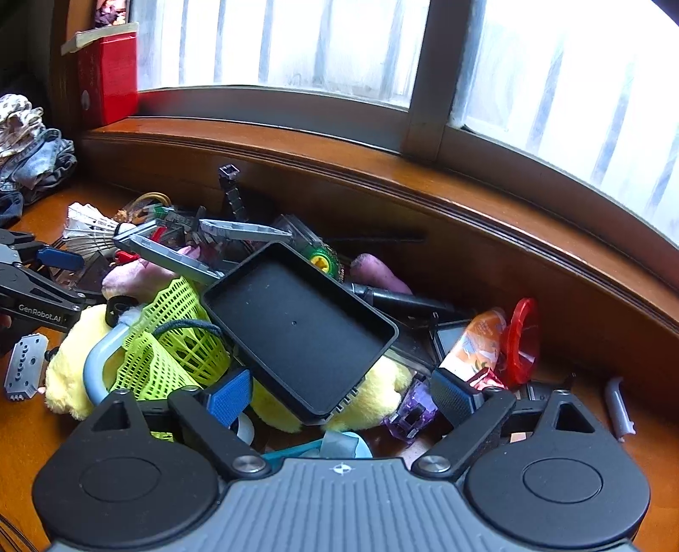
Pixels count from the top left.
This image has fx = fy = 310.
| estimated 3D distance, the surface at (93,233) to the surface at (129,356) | 7.7 inches |
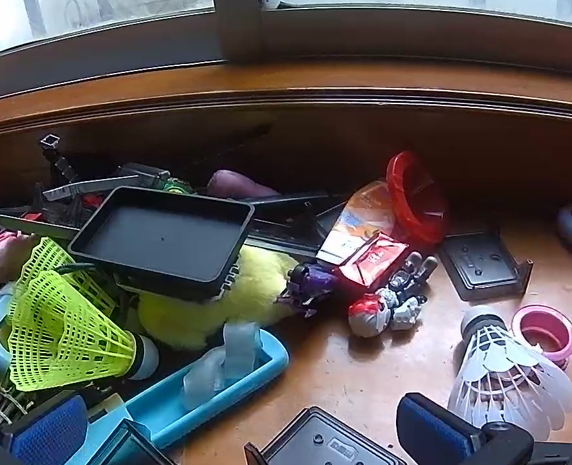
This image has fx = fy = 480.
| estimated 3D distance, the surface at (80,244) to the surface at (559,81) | 16.0 inches |
